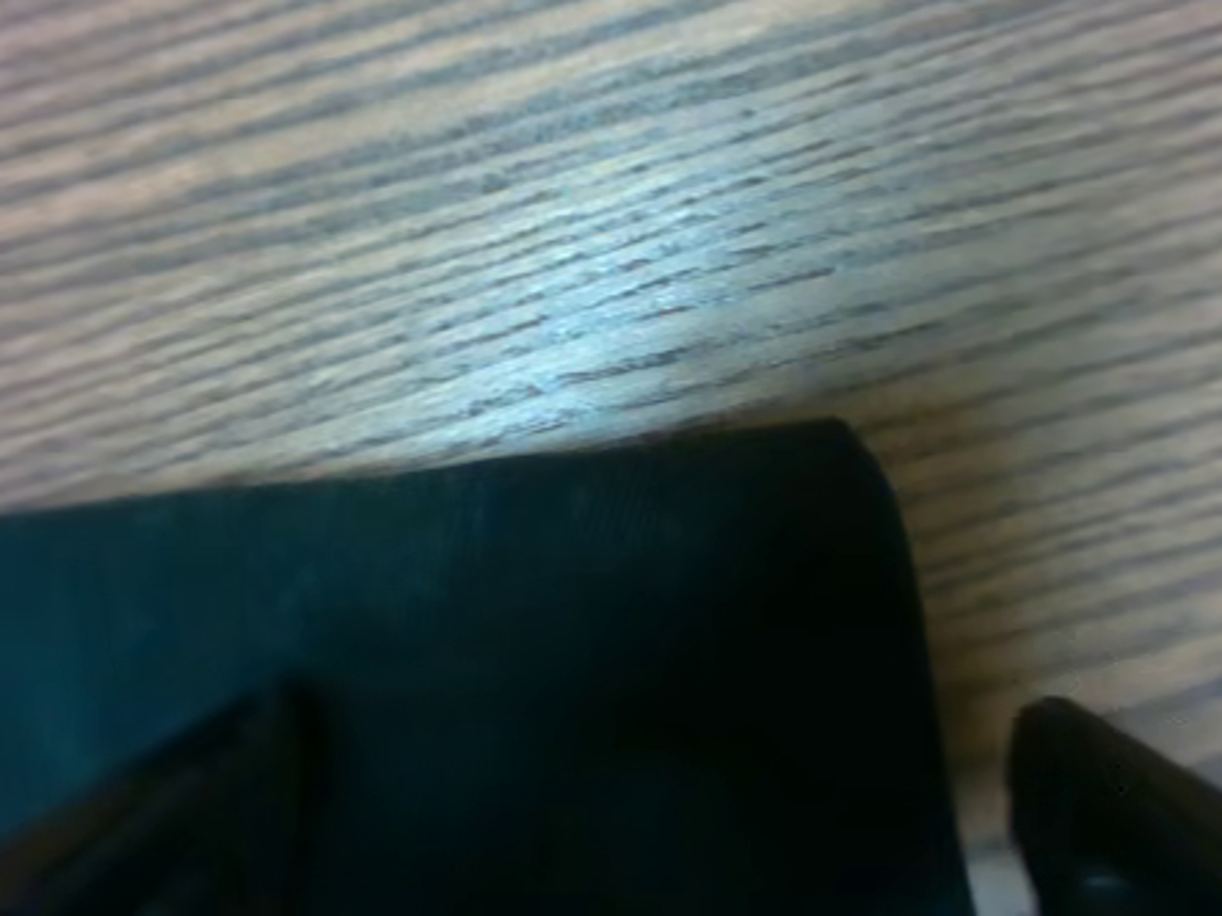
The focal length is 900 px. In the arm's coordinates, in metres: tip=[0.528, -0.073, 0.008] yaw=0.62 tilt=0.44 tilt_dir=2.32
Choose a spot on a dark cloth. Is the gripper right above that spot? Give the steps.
Dark cloth: at (594, 635)
Where the gripper would land: (653, 721)
Gap right in the picture ~ -0.007 m
Gap up in the picture ~ 0.010 m
Picture right, in the arm's axes = (cos(yaw), sin(yaw)) = (cos(0.62), sin(0.62)) = (0.814, 0.581)
Picture up, in the arm's axes = (-sin(yaw), cos(yaw)) = (-0.581, 0.814)
Move = gap right * picture right + gap up * picture up = -0.007 * (0.814, 0.581) + 0.010 * (-0.581, 0.814) = (-0.012, 0.004) m
Goal = tip + move = (0.528, -0.073) + (-0.012, 0.004) = (0.516, -0.069) m
Length of the move = sqrt((-0.012)**2 + 0.004**2) = 0.013 m
Lined up (within 0.02 m)? 0.013 < 0.02, so yes
